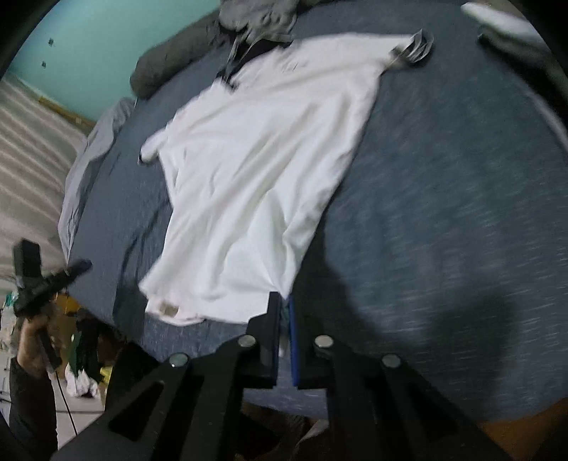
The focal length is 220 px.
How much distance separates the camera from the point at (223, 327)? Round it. 21 cm.
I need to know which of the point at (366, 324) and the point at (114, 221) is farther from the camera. The point at (114, 221) is more distant.
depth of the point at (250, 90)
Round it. Maybe 35 cm.
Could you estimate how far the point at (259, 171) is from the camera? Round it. Maybe 25 cm.
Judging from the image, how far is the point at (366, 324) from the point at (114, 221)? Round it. ~66 cm
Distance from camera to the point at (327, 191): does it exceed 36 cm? Nope
